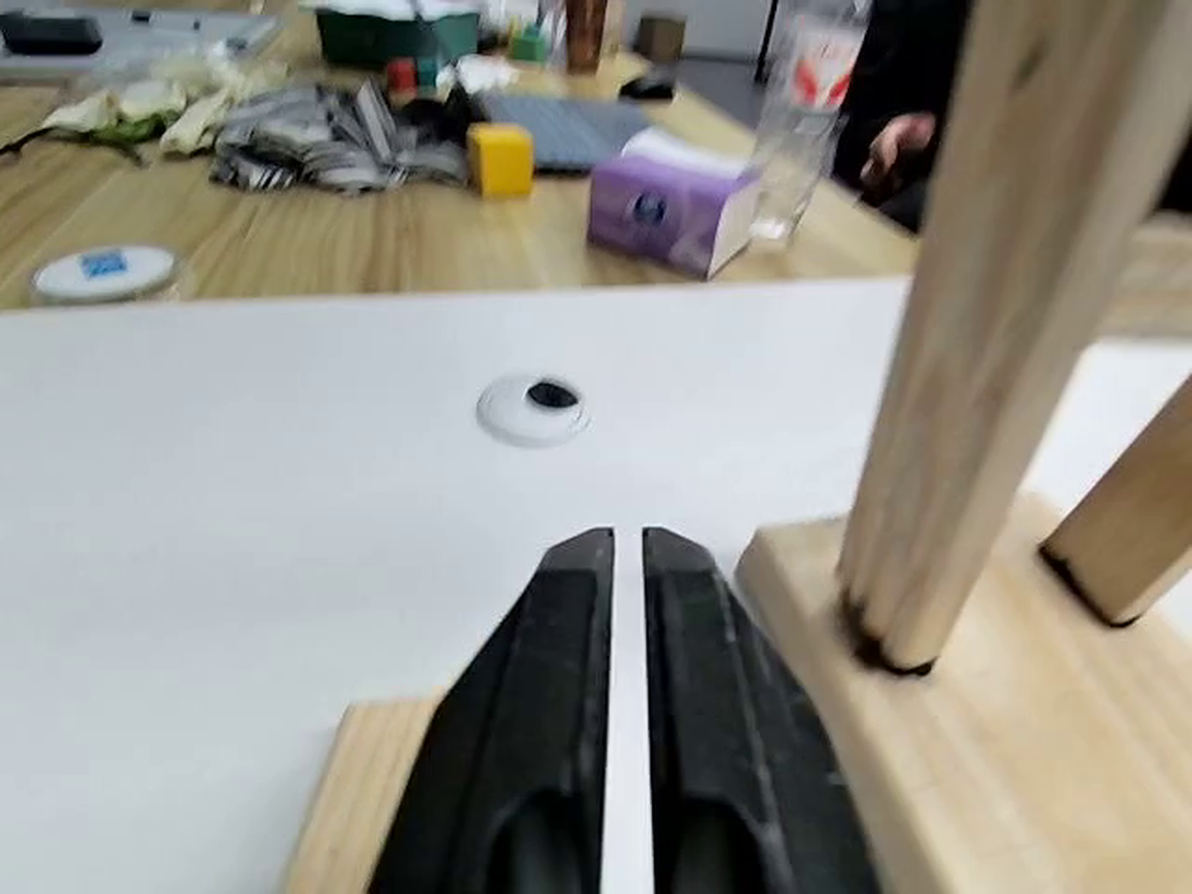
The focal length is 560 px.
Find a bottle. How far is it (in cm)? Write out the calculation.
Location: (816, 32)
Opposite edges: (761, 112), (837, 125)
Size in pixels = √((837 − 761)² + (125 − 112)²) = 77 px
True size ≈ 6.4 cm
Distance from the camera = focal length × true size / size in pixels = 560 × 6.4 / 77 = 46.5 cm
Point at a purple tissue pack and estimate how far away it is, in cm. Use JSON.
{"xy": [680, 213], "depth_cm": 43.8}
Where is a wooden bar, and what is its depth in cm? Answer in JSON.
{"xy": [1066, 131], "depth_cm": 9.8}
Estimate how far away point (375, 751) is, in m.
0.158
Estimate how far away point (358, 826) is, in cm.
14.4
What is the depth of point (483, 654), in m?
0.067
